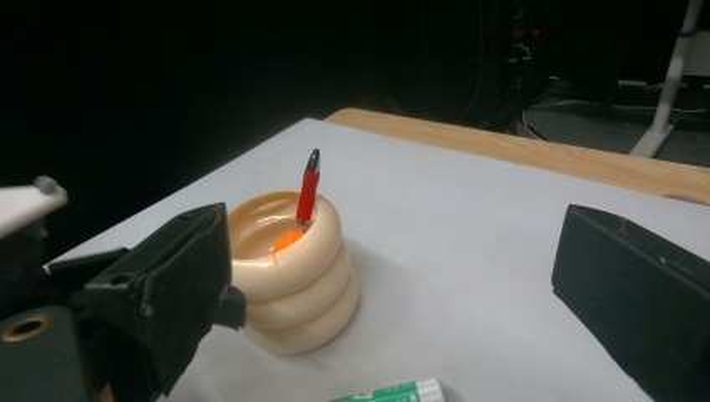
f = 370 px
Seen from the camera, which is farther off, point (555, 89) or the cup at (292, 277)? Probably point (555, 89).
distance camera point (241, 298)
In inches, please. I'd say 7.7 in.
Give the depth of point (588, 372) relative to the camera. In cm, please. I'd say 23.0 cm.
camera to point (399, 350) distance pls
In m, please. It's about 0.269 m away.
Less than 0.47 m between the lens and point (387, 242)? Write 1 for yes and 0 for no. 1
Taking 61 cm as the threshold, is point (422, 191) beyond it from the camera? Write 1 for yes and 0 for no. 0
